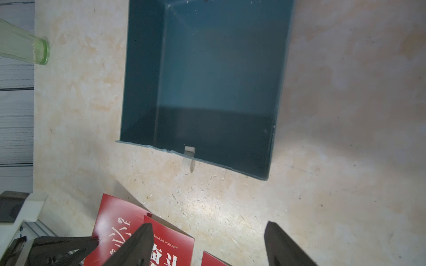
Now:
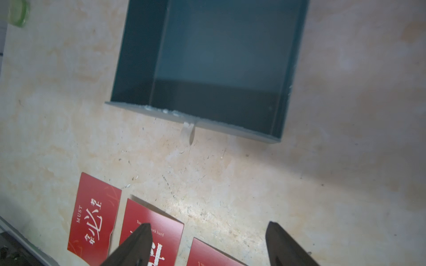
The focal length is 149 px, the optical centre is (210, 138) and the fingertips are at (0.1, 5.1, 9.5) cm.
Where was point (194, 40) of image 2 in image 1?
[190, 68]
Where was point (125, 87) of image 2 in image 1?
[132, 121]
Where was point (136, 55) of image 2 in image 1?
[139, 91]
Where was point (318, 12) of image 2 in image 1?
[308, 31]
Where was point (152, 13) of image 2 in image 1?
[149, 49]
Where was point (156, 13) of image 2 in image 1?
[153, 47]
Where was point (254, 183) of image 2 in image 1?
[254, 202]
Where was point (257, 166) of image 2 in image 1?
[256, 186]
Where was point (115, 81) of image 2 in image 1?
[122, 119]
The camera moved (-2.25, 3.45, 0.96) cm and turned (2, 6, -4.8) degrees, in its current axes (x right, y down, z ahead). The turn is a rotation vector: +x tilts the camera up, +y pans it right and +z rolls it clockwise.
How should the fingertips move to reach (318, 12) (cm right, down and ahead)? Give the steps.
Same point in image 1: (308, 31)
Lens distortion: small
Corrected for the turn = (308, 31) rotated by (-2, -6, 4.8) degrees = (293, 52)
Disparity in y = 52 - 12 = 40 px
Pixels from centre = 52 - 138 = -86 px
Depth = (focal length × move down - pixels from centre × move ahead) / disparity = (149 × 3.45 - (-86) × 0.96) / 40 = (514.05 - (-82.56)) / 40 = 596.61 / 40 = 14.9 cm
Right of the camera ≈ 10.8 cm
Down from the camera ≈ -11.7 cm
From the fingertips = (right, down, depth) - fingertips = (10.8, -11.7, 14.9) - (0.1, 5.1, 9.5) = (10.7, -16.8, 5.4) cm
Between the fingers? no
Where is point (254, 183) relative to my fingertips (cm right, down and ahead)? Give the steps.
Same point in image 1: (254, 202)
Lens distortion: small
Corrected for the turn = (254, 202) rotated by (-2, -6, 4.8) degrees = (232, 209)
Disparity in y = 209 - 183 = 26 px
Pixels from centre = 209 - 138 = 71 px
Depth = (focal length × move down - pixels from centre × move ahead) / disparity = (149 × 3.45 - 71 × 0.96) / 26 = (514.05 - 68.16) / 26 = 445.89 / 26 = 17.1 cm
Right of the camera ≈ 5.0 cm
Down from the camera ≈ 4.8 cm
From the fingertips = (right, down, depth) - fingertips = (5.0, 4.8, 17.1) - (0.1, 5.1, 9.5) = (4.9, -0.3, 7.6) cm
Between the fingers? no
